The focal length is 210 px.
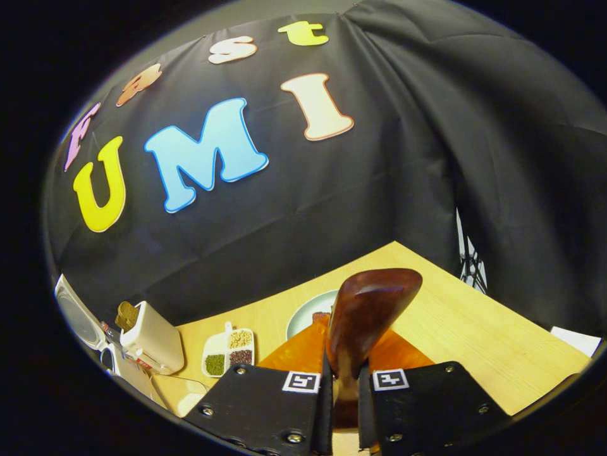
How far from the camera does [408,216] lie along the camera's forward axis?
2.033 feet

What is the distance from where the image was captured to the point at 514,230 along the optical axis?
13.62 inches

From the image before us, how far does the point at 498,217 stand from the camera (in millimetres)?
388

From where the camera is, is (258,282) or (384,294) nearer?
(384,294)

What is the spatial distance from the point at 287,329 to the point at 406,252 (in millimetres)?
358

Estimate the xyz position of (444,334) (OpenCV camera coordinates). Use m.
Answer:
(0.210, 0.193, 0.219)

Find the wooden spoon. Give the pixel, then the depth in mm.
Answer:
(367, 310), 62 mm

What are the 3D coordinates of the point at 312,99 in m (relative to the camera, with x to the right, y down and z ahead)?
(0.002, -0.468, 0.534)

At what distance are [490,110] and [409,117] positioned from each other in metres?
0.294

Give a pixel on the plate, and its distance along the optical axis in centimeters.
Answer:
(307,313), 39.3 centimeters

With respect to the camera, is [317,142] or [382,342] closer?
[382,342]

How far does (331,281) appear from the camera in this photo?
1.602 ft

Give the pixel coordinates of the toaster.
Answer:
(149, 339)

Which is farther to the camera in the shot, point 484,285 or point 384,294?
point 484,285

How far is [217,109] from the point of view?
0.490 m

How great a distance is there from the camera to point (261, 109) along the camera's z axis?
1.705ft

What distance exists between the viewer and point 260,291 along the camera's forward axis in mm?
628

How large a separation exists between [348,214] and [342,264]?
0.619 ft

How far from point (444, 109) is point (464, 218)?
1.444ft

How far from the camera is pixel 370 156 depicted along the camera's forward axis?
58.2 cm
